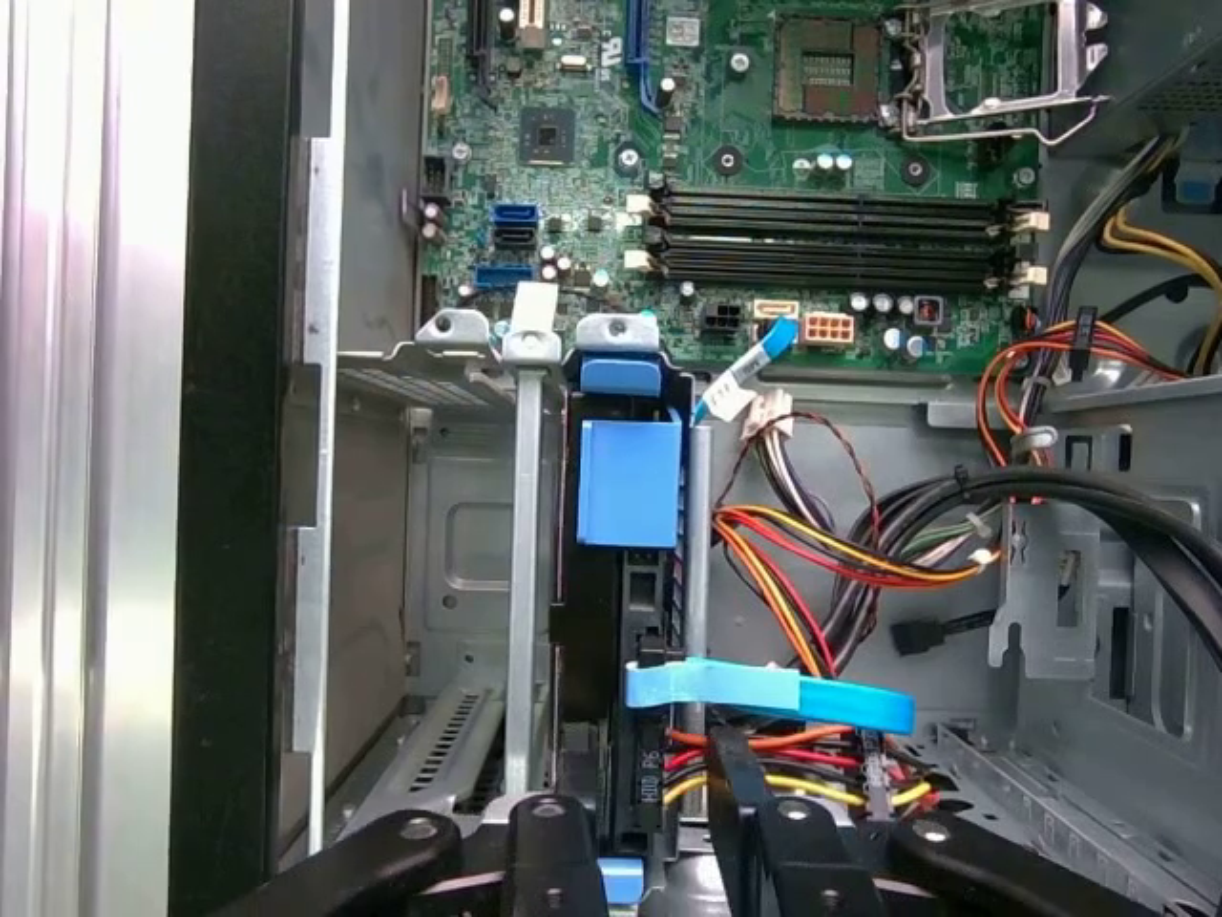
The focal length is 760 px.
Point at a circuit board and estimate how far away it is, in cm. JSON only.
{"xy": [770, 104], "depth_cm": 29.8}
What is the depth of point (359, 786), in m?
0.222
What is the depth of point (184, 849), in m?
0.140
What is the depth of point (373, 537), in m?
0.262
